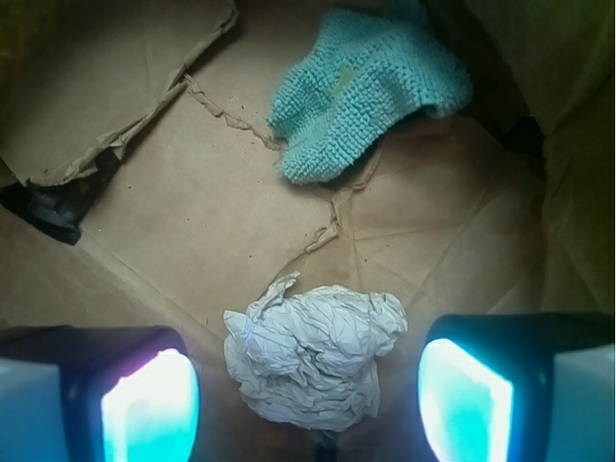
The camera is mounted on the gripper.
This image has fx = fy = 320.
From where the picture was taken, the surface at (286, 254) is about 15.2 centimetres away.
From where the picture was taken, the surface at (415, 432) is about 13.6 centimetres away.
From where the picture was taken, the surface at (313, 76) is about 13.2 centimetres away.
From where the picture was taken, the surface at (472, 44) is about 12.5 centimetres away.
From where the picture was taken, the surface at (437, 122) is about 12.0 centimetres away.
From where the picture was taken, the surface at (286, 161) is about 14.0 centimetres away.
